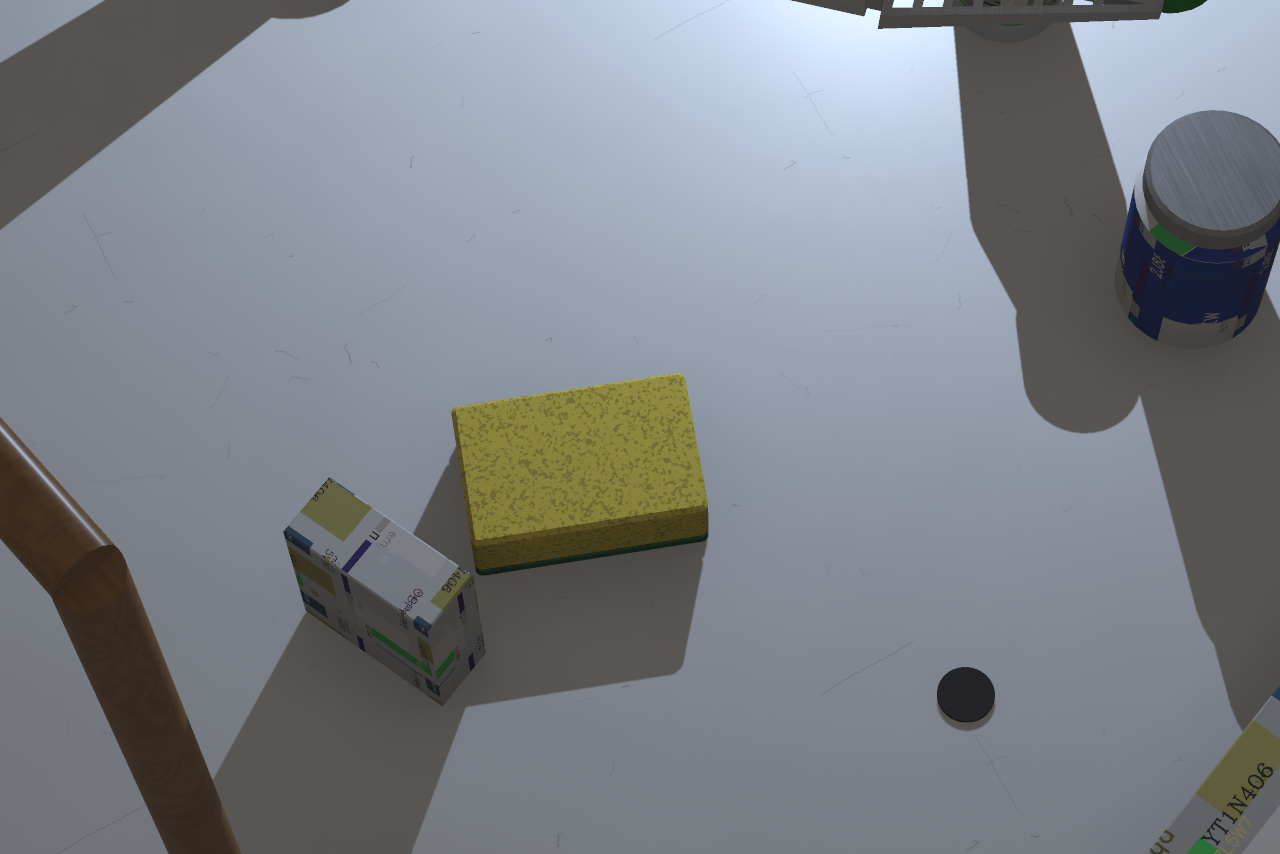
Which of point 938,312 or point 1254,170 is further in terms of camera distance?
point 938,312

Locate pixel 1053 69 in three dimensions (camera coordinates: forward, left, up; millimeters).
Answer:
(1609, -188, 163)

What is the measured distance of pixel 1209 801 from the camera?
142.2cm

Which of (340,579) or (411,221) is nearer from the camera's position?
(340,579)

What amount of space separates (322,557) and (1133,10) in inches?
15.76

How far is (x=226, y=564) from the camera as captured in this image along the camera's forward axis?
59.62 inches

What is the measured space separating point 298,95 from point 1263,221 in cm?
44.6

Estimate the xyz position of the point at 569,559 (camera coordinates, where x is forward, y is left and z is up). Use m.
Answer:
(1.508, 0.030, -0.057)

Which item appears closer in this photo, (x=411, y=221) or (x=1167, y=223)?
(x=1167, y=223)

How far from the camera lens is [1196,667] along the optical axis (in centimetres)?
148.6

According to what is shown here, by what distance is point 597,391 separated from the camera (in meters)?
1.506

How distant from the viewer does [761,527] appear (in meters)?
1.517

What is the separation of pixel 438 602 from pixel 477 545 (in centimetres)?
7.2

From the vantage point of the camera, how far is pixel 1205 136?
1470 millimetres

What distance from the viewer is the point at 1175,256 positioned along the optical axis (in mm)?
1472

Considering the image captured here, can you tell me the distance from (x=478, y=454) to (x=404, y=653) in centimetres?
9.5

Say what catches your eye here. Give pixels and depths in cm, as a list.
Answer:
- coin (965, 694): 148.1 cm
- sponge (580, 474): 149.0 cm

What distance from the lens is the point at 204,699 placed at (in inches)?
58.61
